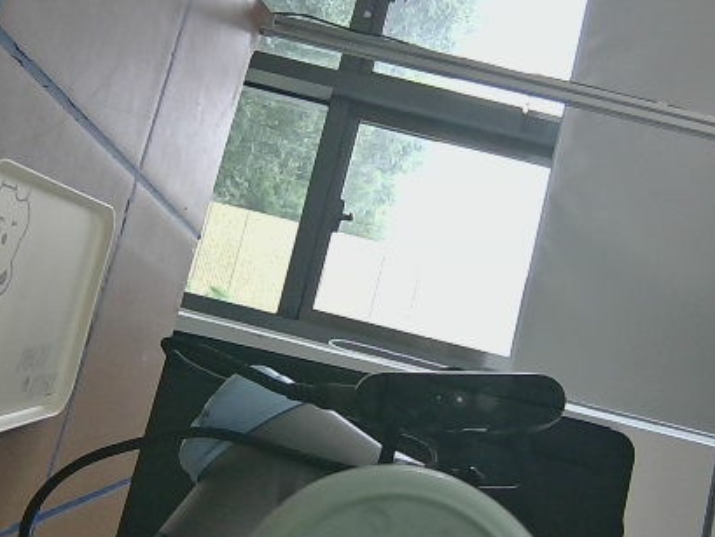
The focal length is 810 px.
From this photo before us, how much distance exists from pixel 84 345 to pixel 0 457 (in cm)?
15.8

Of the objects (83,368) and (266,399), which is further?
(83,368)

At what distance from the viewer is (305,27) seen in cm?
137.8

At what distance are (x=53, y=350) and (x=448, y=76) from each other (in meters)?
0.84

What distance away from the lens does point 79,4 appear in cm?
68.5

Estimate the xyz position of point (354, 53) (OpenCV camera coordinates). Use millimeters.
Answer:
(-6, -367, 1390)

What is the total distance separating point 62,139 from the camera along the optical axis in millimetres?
714

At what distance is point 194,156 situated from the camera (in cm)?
118.5

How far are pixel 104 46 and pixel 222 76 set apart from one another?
1.581 feet

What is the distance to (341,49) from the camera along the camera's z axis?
4.564ft

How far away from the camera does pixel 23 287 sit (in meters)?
0.71

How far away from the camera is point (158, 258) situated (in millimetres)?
1122

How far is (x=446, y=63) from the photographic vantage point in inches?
54.40

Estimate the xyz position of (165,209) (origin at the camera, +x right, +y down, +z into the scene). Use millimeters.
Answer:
(-259, -80, 1093)

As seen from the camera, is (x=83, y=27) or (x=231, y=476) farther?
(x=83, y=27)

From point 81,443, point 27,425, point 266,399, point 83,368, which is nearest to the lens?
point 266,399

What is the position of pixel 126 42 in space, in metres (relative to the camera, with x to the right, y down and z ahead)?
(-0.230, -0.225, 0.810)

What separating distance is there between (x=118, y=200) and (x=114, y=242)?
5.1 cm

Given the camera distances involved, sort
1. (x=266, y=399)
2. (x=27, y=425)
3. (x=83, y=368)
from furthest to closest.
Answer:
(x=83, y=368)
(x=27, y=425)
(x=266, y=399)

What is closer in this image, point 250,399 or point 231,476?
point 231,476

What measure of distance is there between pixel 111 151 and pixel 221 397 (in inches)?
18.00

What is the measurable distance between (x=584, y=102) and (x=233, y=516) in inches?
45.72

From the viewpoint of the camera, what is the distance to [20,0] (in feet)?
1.92
